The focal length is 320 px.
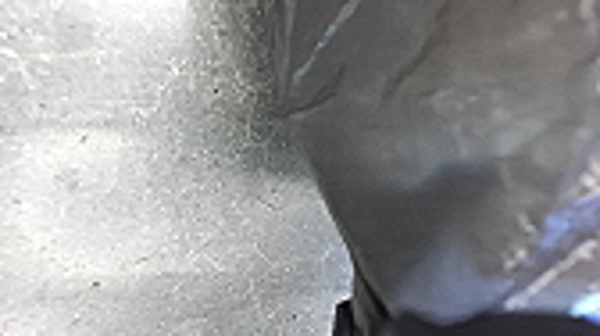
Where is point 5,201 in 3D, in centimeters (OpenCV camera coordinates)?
(-16.2, 1.9, 17.8)

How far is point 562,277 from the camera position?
0.10 m

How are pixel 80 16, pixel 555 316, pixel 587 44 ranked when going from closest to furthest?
pixel 555 316, pixel 587 44, pixel 80 16

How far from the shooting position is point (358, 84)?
0.12 m

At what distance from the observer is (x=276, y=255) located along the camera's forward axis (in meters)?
0.24

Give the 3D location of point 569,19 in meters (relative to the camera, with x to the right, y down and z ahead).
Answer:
(0.084, -0.046, 0.100)

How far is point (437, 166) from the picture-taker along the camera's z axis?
109 millimetres

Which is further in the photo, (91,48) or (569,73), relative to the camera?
(91,48)

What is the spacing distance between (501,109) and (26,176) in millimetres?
232

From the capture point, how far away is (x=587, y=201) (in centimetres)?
10.5

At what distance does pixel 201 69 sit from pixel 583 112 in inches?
7.69

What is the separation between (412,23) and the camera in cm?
11.3

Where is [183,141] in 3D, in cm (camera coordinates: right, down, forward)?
(-7.6, -1.8, 21.2)

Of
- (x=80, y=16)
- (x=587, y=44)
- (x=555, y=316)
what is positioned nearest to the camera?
(x=555, y=316)

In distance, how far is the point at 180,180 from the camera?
0.699ft

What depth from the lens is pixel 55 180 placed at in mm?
186

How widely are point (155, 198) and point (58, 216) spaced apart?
5.2 centimetres

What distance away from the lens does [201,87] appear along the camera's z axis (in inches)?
8.40

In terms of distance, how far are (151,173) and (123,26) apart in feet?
0.29

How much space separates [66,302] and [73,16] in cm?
16.7

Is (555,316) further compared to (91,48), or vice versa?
(91,48)

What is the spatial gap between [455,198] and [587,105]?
5.1 cm

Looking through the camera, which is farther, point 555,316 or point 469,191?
point 469,191
